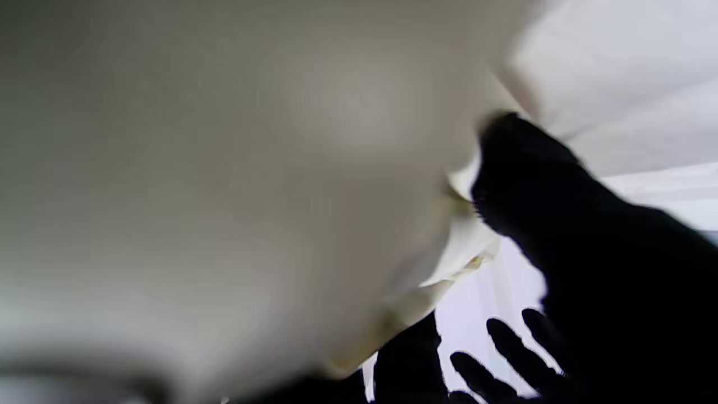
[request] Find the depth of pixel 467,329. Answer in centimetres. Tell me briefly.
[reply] Relative to the camera, pixel 467,329 sits at a depth of 57.7 centimetres.
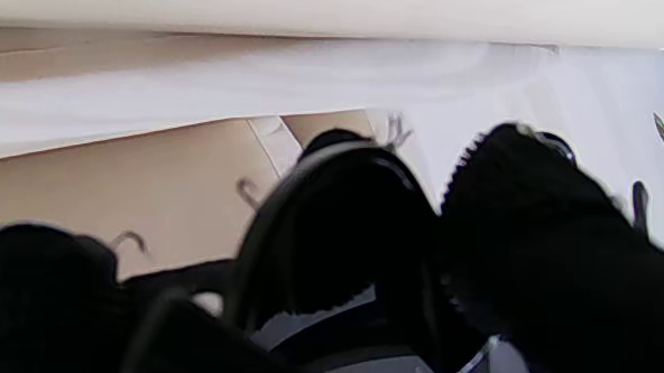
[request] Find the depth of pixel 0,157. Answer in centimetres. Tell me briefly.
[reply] Relative to the camera, pixel 0,157 sits at a depth of 38.0 centimetres.
